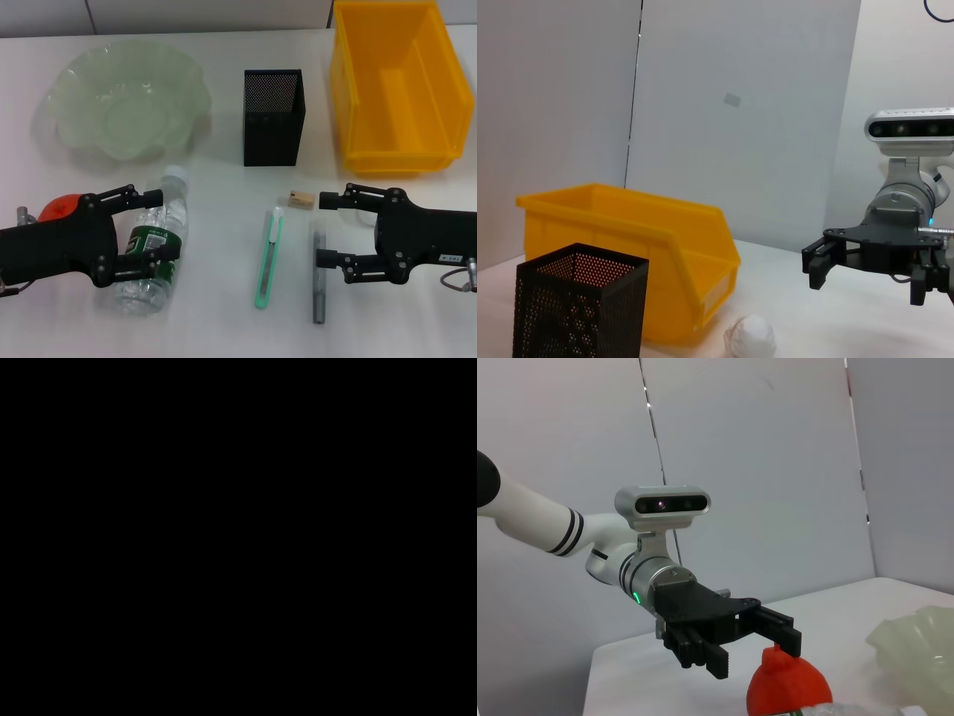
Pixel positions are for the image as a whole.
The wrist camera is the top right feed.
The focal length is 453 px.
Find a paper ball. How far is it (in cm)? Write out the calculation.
Location: (750, 338)
Edges: (723, 335), (773, 335)
Size in the image = 773 - 723 = 50 px
Real size ~ 5.0 cm
Depth = focal length * real size / size in the image = 453 * 5.0 / 50 = 45.3 cm
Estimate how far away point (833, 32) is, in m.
0.82
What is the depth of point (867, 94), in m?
1.85
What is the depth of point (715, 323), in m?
0.52
